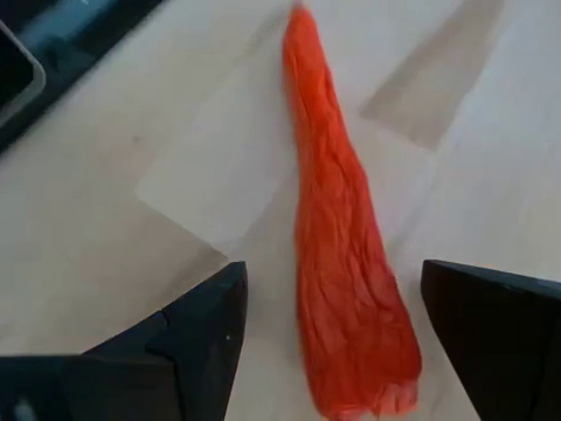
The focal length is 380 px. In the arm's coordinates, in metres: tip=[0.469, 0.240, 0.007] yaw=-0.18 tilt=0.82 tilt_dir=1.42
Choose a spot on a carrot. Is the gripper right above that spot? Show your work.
Carrot: at (360, 346)
Going straight down, the gripper lands at: (339, 275)
Gap right in the picture ≈ 0.004 m
Gap up in the picture ≈ -0.022 m
Picture right, in the arm's axes = (cos(yaw), sin(yaw)) = (cos(-0.18), sin(-0.18)) = (0.984, -0.179)
Picture up, in the arm's axes = (-sin(yaw), cos(yaw)) = (0.179, 0.984)
Move = gap right × picture right + gap up × picture up = 0.004 × (0.984, -0.179) + (-0.022) × (0.179, 0.984) = (0.000, -0.022) m
Target = tip + move = (0.469, 0.240) + (0.000, -0.022) = (0.469, 0.218) m
Length of the move = √(0.000² + (-0.022)²) = 0.022 m
Lined up (within 0.02 m)? 0.022 ≥ 0.02, so no
